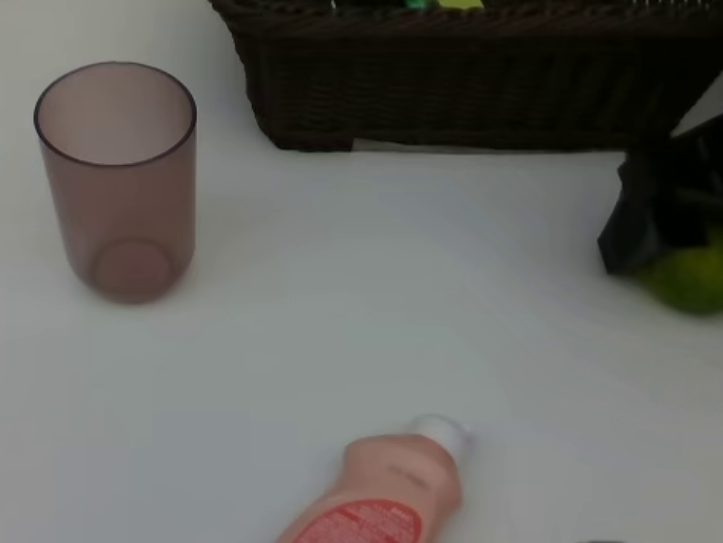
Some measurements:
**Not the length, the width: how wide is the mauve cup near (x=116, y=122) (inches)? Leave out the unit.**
2.5

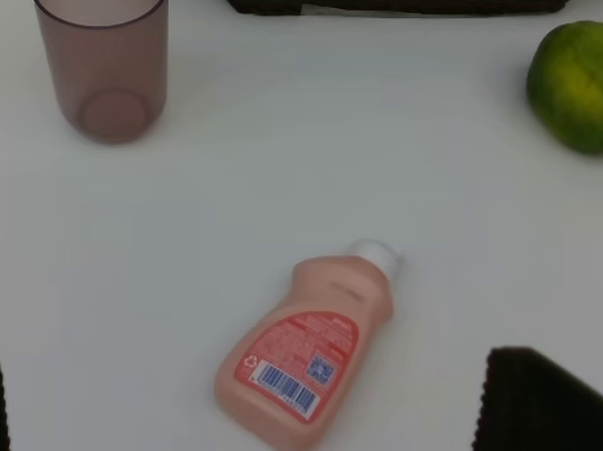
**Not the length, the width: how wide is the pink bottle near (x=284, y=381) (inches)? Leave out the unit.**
1.8

